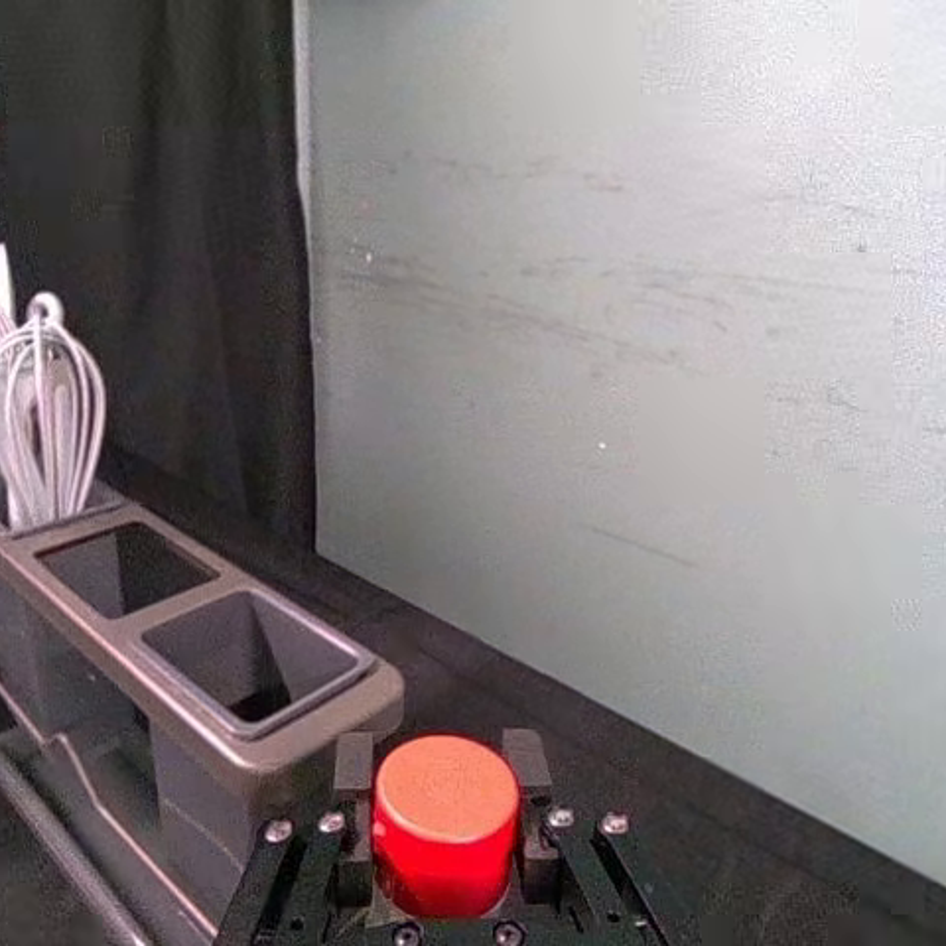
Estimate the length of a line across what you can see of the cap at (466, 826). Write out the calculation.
Real size ~ 2.6 cm
Opposite edges: (371, 826), (519, 826)
Size in pixels = 519 - 371 = 148 px
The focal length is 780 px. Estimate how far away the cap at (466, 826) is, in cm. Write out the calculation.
Distance from the camera = focal length * real size / size in pixels = 780 * 2.6 / 148 = 13.7 cm
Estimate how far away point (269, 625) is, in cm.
27.0
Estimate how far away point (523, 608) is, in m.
0.89
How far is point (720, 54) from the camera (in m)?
0.59
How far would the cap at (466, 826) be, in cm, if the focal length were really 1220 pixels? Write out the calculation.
Distance from the camera = focal length * real size / size in pixels = 1220 * 2.6 / 148 = 21.4 cm
